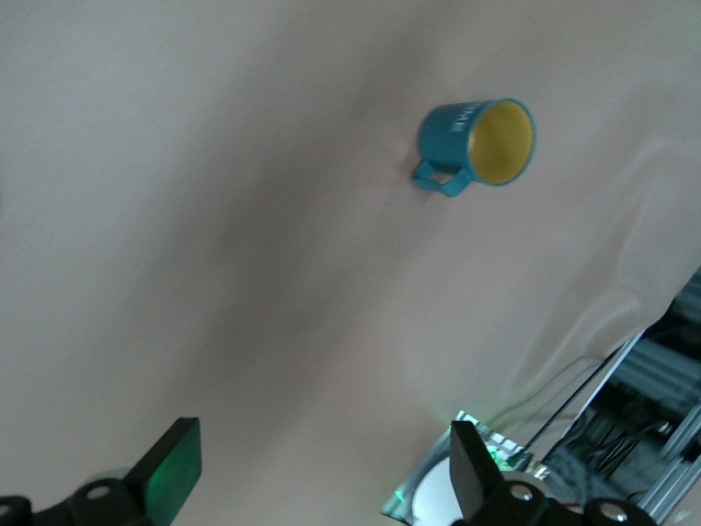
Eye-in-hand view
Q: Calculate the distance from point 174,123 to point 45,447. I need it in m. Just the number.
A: 0.330
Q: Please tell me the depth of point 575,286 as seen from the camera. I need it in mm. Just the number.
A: 643
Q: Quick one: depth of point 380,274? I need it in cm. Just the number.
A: 49.6
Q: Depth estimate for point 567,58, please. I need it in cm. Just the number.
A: 51.3
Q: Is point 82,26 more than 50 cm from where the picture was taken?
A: No
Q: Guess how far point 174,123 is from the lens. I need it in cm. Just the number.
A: 36.6
